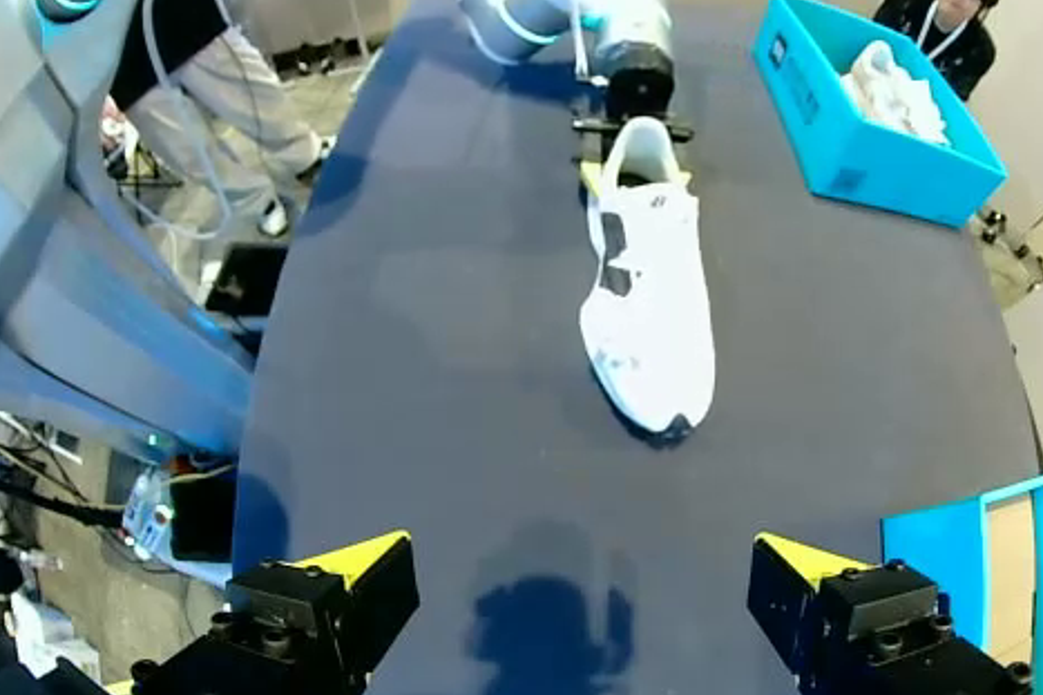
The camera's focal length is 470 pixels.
Tell me how wide the shoe at (646, 322) is. A rough figure will do.
0.10 m
